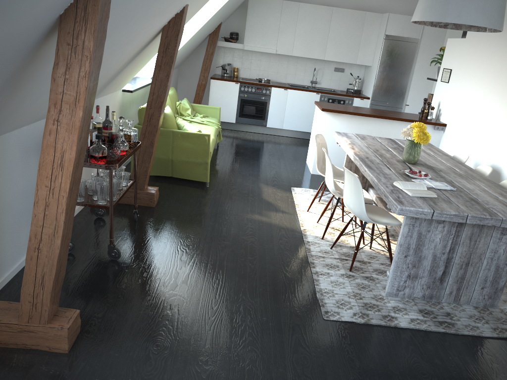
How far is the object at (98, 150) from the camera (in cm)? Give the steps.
Endpoints: (99, 134), (97, 163)
True span ≈ 20.2 cm
Apparent span = sqrt((99 - 97)^2 + (163 - 134)^2) = 29 px
Focal length ≈ 440 px
Distance from the camera = focal length * true span / apparent span = 440 * 20.2 / 29 = 306.5 cm
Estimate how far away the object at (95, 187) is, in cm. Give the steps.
Endpoints: (95, 176), (97, 199)
True span ≈ 17.0 cm
Apparent span = sqrt((97 - 95)^2 + (199 - 176)^2) = 23 px
Distance from the camera = focal length * true span / apparent span = 440 * 17.0 / 23 = 325.2 cm
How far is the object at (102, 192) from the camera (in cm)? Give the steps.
Endpoints: (102, 181), (102, 204)
True span ≈ 17.0 cm
Apparent span = 204 - 181 = 23 px
Distance from the camera = focal length * true span / apparent span = 440 * 17.0 / 23 = 325.2 cm
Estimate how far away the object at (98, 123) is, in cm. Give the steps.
Endpoints: (98, 105), (97, 133)
True span ≈ 22.9 cm
Apparent span = sqrt((98 - 97)^2 + (133 - 105)^2) = 28 px
Distance from the camera = focal length * true span / apparent span = 440 * 22.9 / 28 = 359.9 cm
